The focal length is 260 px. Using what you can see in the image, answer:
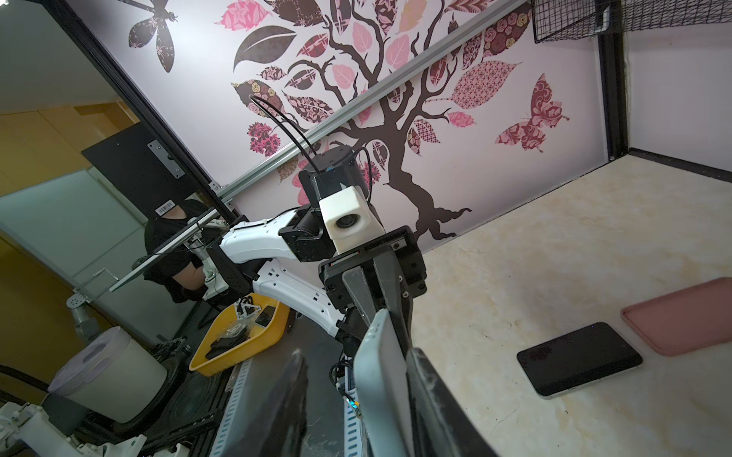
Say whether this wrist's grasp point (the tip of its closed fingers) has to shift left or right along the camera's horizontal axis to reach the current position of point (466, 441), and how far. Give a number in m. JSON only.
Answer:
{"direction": "right", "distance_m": 0.026}

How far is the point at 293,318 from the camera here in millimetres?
838

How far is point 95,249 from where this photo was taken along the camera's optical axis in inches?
97.43

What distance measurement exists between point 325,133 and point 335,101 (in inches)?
3.14

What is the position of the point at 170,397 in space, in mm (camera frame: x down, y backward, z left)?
(738, -1118, 806)

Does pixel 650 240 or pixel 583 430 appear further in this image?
pixel 650 240

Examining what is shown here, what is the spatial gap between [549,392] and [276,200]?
702 mm

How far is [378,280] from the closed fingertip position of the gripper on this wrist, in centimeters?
13.8

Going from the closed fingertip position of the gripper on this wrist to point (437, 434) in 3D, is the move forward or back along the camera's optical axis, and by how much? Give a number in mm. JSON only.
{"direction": "back", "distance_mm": 31}

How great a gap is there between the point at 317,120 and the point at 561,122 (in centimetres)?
65.0

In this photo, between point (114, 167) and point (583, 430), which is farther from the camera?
point (114, 167)

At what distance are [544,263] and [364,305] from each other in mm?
520

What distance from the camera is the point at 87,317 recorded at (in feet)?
7.00

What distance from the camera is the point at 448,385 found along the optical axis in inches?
18.31

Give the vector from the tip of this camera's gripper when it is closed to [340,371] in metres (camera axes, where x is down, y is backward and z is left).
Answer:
(0.287, -0.503, 0.034)

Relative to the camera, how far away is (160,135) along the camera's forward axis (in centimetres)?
63.7

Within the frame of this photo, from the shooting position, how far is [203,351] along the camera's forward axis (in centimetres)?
86.7

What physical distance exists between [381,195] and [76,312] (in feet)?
9.35

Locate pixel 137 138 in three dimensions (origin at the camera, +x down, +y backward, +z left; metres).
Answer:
(-0.208, -0.721, 0.614)

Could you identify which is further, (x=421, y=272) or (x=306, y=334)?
(x=306, y=334)

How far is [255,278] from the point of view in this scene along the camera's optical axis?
515 millimetres

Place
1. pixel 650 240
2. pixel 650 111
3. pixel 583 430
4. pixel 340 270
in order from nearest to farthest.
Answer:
pixel 340 270 < pixel 583 430 < pixel 650 240 < pixel 650 111

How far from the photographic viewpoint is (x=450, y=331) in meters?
0.54

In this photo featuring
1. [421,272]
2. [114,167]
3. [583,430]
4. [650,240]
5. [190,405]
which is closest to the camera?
[421,272]

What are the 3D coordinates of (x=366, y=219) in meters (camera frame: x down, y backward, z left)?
(0.001, -0.200, -0.009)

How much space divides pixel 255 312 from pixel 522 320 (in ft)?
2.81

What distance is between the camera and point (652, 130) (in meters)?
0.61
